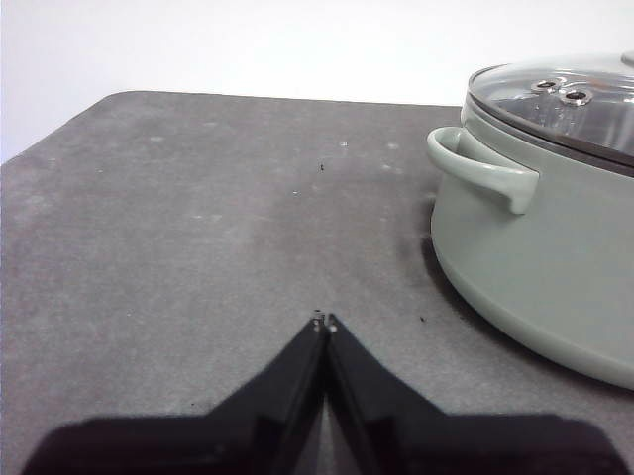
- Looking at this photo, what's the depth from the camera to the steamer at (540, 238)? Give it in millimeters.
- Approximately 237 mm.
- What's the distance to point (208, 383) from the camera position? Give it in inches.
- Looks like 10.1 in.
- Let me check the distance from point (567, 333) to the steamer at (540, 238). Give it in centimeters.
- Just about 5.5 cm.
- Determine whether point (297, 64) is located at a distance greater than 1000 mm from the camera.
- No
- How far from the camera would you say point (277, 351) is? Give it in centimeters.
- About 27.9 cm from the camera.
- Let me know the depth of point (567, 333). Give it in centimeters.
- About 24.4 cm from the camera.
